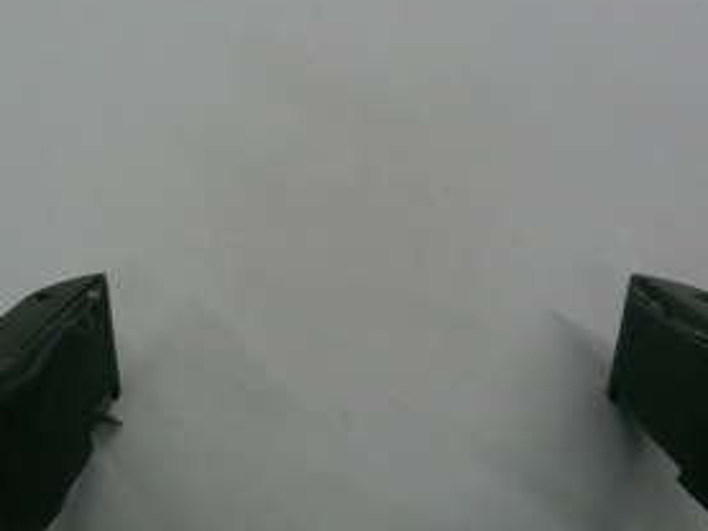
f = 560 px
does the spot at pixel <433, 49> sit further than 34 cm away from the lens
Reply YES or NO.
NO
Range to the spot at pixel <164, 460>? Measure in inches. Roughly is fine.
about 4 in
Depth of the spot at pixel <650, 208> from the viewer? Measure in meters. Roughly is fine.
about 0.13 m
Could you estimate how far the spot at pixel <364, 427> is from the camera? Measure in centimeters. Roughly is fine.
about 10 cm
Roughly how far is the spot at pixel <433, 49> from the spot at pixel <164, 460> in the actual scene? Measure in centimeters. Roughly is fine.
about 12 cm
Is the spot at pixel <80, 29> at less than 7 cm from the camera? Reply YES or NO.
NO
